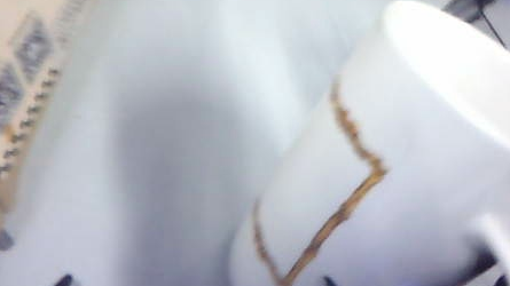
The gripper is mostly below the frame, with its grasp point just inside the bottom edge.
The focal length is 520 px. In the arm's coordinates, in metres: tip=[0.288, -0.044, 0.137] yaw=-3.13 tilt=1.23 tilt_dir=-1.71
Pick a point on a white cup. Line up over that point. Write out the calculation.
White cup: at (439, 153)
Spot straight below the gripper: below the picture
Offset right in the picture ≈ 0.049 m
Offset up in the picture ≈ 0.030 m
Picture right, in the arm's axes = (cos(yaw), sin(yaw)) = (cos(-3.13), sin(-3.13)) = (-1.000, -0.012)
Picture up, in the arm's axes = (-sin(yaw), cos(yaw)) = (0.012, -1.000)
Move = offset right × picture right + offset up × picture up = 0.049 × (-1.000, -0.012) + 0.030 × (0.012, -1.000) = (-0.049, -0.031) m
Target = tip + move = (0.288, -0.044) + (-0.049, -0.031) = (0.239, -0.075) m
Length of the move = √((-0.049)² + (-0.031)²) = 0.058 m
Already lined up (within 0.02 m)? 0.058 ≥ 0.02, so no
